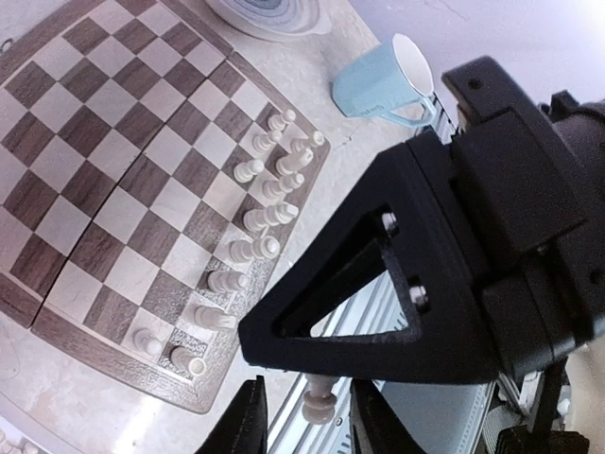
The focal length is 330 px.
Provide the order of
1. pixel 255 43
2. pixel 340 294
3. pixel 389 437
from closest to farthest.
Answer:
pixel 389 437
pixel 340 294
pixel 255 43

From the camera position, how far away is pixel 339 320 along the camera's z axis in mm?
356

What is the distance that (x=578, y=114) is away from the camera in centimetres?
6.8

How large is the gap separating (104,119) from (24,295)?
0.13 metres

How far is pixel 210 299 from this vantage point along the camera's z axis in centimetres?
24.0

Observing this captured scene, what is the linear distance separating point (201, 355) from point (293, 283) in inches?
6.70

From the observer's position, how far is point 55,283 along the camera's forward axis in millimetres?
169

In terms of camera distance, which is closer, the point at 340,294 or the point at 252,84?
the point at 340,294

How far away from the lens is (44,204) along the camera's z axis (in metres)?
0.17

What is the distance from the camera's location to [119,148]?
0.21 meters

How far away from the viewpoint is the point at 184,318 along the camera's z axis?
0.736 ft

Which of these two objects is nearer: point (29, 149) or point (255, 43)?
point (29, 149)

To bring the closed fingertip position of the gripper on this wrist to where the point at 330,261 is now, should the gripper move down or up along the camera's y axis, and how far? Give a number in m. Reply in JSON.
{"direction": "up", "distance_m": 0.041}

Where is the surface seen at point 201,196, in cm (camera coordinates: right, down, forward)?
(-7.8, -2.4, 24.8)

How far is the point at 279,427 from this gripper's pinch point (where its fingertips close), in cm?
24.0

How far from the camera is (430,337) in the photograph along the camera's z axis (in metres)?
0.07

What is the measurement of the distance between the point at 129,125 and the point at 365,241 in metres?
0.20

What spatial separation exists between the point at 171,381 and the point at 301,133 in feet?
0.83

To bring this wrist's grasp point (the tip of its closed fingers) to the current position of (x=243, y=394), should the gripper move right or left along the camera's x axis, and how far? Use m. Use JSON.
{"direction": "left", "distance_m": 0.018}

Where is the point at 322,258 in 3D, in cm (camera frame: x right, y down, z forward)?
(0.5, 0.9, 9.2)

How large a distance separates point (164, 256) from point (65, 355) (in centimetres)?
10.7

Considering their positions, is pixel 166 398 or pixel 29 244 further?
pixel 166 398

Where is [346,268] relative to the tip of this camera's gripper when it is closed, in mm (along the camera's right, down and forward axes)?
(11, -39, 4)

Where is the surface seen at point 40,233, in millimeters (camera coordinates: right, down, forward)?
(-167, 4, 166)

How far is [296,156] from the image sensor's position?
0.28 meters

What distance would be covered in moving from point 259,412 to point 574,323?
81 mm

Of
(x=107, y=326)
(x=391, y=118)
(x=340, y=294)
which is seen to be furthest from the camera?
(x=391, y=118)
